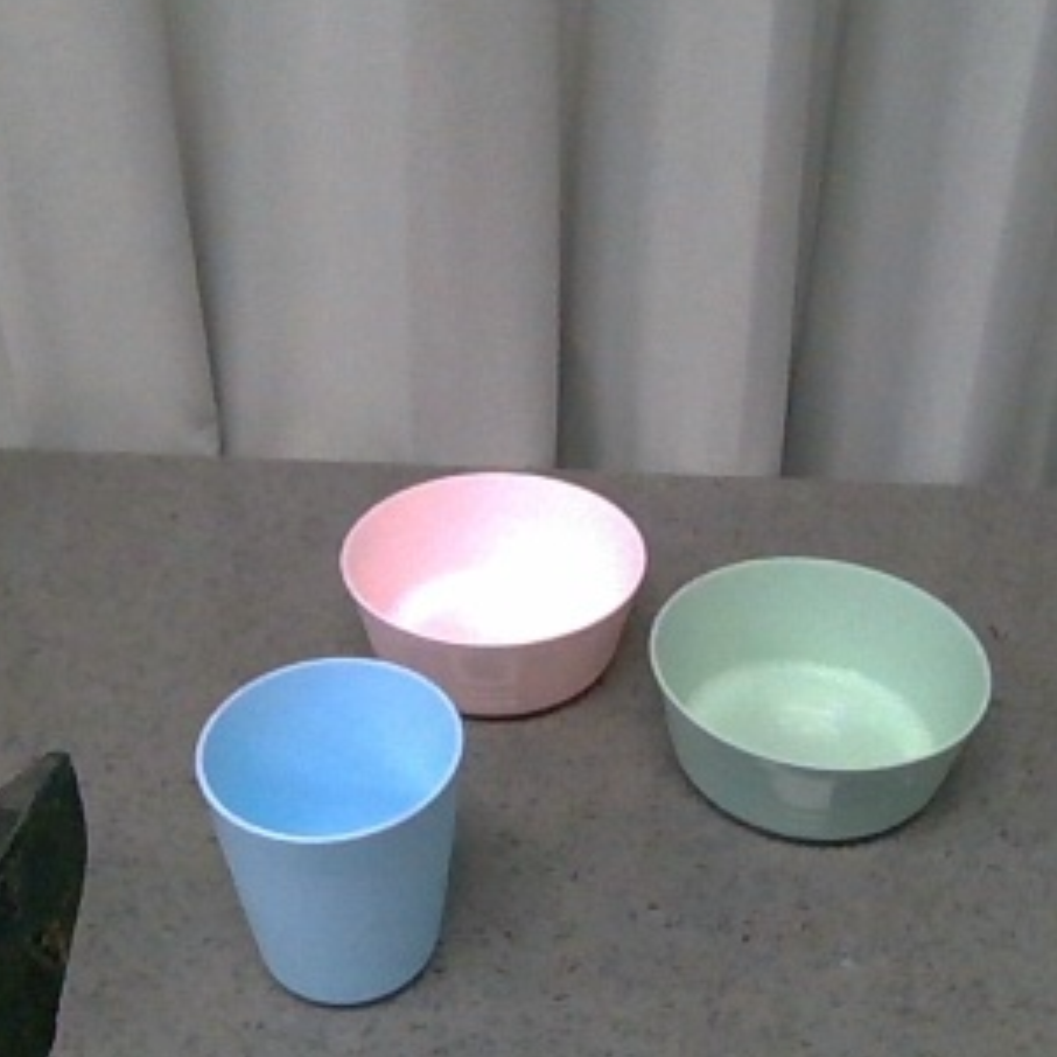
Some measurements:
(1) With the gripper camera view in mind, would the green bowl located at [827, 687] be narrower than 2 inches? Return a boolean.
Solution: false
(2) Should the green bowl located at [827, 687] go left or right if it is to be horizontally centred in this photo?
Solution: left
